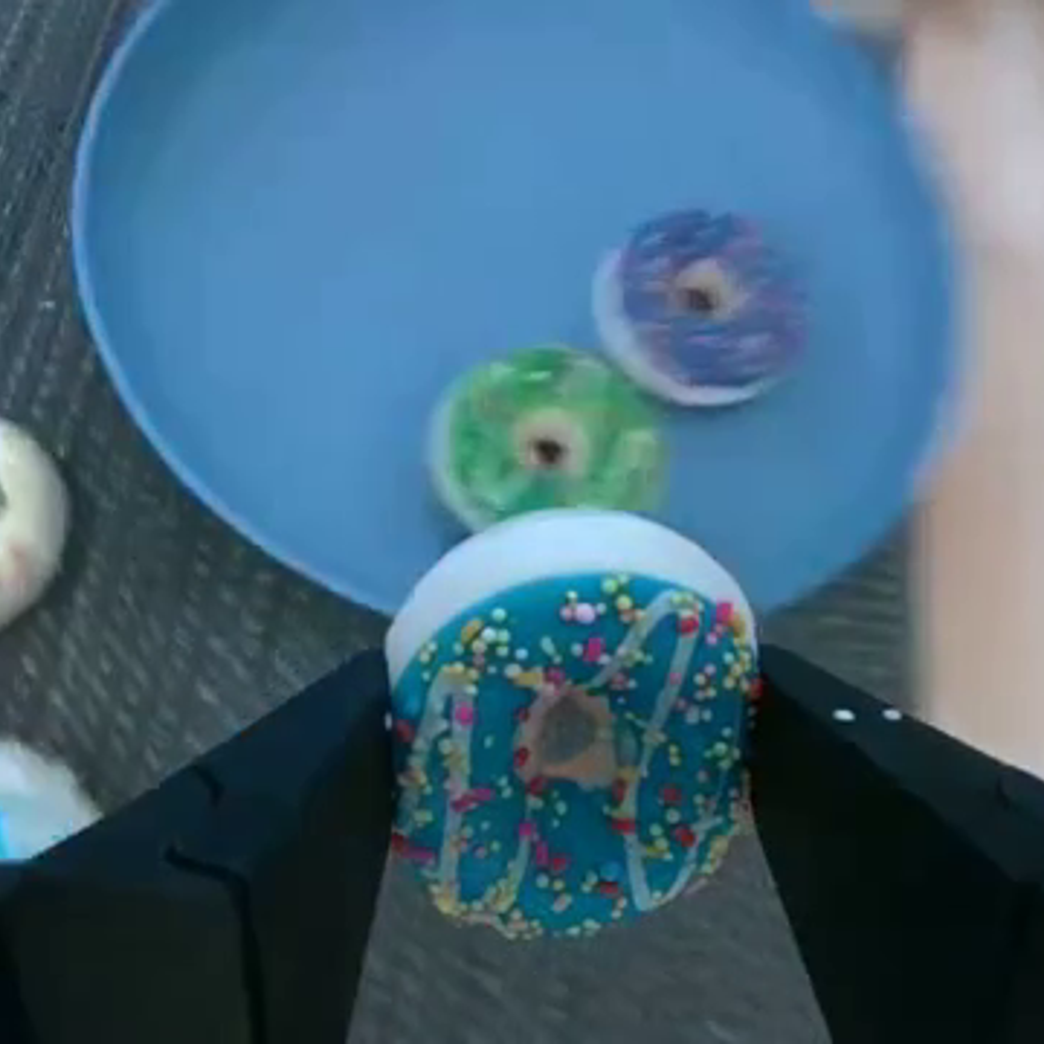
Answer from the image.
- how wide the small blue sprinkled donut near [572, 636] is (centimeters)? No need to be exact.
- 4 cm
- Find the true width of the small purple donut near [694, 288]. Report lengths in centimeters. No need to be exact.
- 5 cm
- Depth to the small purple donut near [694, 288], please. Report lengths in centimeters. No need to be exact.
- 21 cm
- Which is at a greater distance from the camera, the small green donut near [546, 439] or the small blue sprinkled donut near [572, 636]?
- the small green donut
